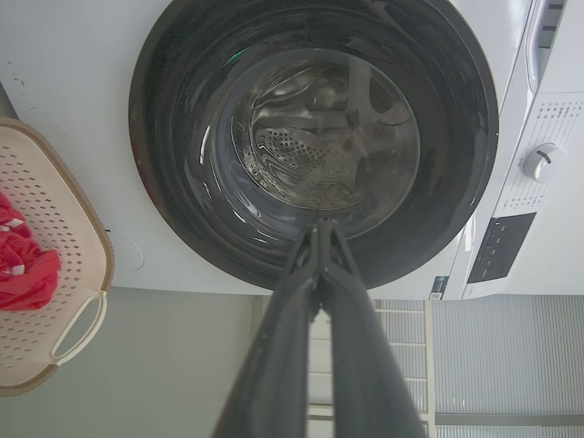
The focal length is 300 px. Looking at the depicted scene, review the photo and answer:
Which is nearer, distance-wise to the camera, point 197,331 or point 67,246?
point 67,246

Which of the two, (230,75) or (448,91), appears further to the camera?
(230,75)

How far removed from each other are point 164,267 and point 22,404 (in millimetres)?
310

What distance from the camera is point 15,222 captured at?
0.428 meters

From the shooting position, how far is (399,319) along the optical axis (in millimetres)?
1841

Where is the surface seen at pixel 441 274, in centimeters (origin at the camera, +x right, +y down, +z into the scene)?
(27.9, 10.4, 54.0)

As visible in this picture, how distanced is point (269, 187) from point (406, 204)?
239 mm

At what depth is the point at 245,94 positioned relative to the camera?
436 millimetres

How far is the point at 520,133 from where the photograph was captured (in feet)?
1.248

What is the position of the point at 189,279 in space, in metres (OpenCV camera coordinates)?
(-0.207, 0.122, 0.634)

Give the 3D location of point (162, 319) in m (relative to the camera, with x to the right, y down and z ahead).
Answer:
(-0.384, 0.300, 0.940)

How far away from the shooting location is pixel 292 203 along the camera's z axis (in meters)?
0.559

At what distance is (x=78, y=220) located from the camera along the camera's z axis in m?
0.482

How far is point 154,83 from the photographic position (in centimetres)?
38.1

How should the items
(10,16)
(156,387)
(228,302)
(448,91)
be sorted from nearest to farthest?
(448,91)
(10,16)
(156,387)
(228,302)

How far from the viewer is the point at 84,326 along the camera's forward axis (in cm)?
47.8

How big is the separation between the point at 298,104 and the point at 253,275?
294 mm

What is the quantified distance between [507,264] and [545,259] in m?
0.098

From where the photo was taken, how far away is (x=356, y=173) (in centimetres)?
49.1

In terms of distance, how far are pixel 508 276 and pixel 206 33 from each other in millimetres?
660

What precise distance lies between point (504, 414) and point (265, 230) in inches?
73.89

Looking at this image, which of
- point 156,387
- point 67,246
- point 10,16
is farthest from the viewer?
point 156,387

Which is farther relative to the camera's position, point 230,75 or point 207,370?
point 207,370
